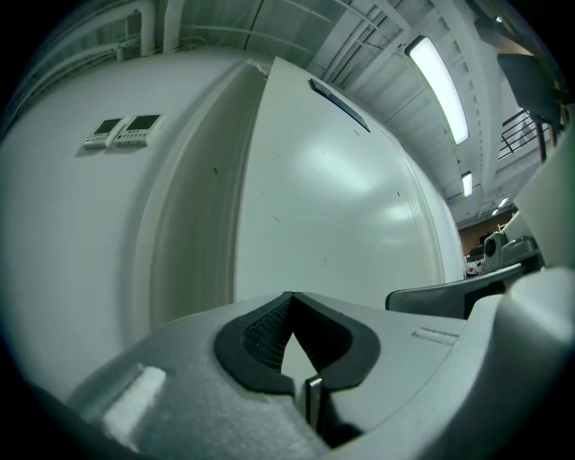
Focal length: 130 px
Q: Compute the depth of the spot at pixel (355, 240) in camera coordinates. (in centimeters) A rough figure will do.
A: around 19 centimeters
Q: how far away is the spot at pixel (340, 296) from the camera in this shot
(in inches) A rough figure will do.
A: around 6 inches
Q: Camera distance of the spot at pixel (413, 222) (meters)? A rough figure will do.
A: around 0.37 meters
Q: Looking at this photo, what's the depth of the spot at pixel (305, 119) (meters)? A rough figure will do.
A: around 0.22 meters
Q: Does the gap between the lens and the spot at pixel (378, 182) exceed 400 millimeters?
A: no
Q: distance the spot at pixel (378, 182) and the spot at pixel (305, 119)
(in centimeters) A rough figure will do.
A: around 22 centimeters
